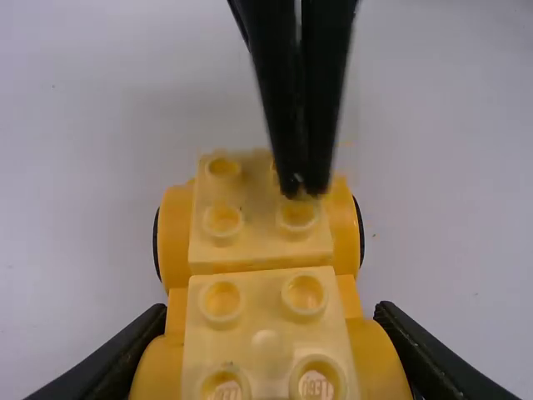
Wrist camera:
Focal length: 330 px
Do you know how far the fingertips are from the chunky yellow block @ (267, 332)?
[1] 22 millimetres
[2] 33 millimetres
-> 2
